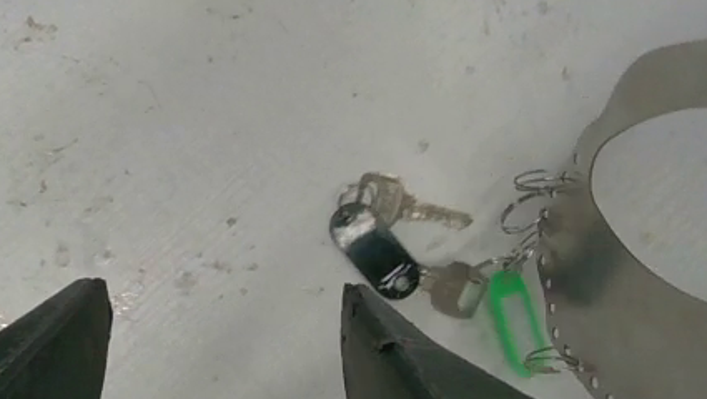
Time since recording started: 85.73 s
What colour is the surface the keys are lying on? Light grey
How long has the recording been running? 85.73 s
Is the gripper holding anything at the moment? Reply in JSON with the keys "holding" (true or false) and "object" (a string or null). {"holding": false, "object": null}
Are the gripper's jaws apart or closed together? Apart
What's the depth to the spot seen at x=373, y=250? Measure in cm. 32.6 cm
How far is the silver key seen at x=411, y=208 from me, looking through this camera? Measure in cm. 33.4 cm
